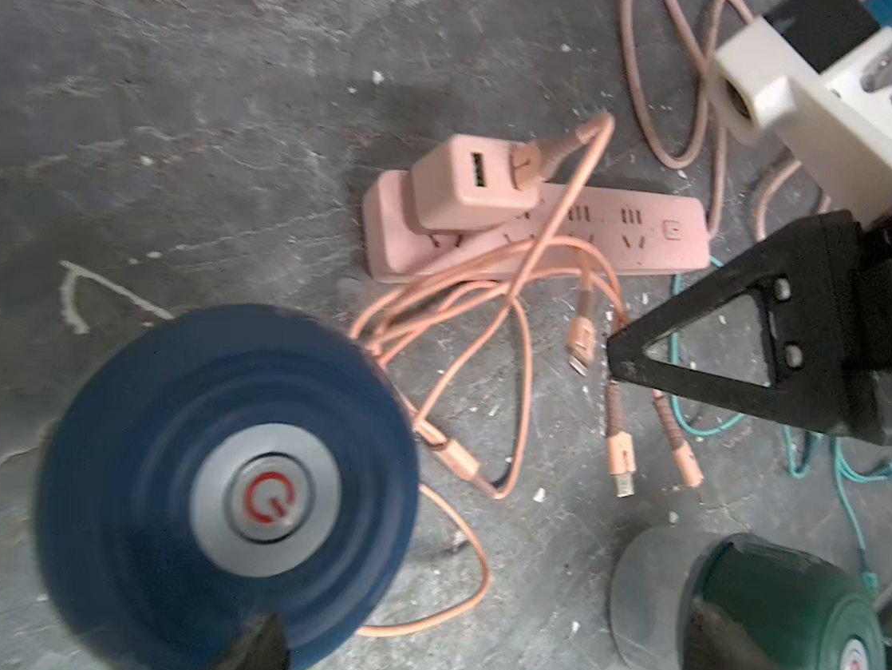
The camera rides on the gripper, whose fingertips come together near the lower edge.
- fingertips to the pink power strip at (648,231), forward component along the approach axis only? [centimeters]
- 25.1 centimeters
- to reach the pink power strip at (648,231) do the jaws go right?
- yes
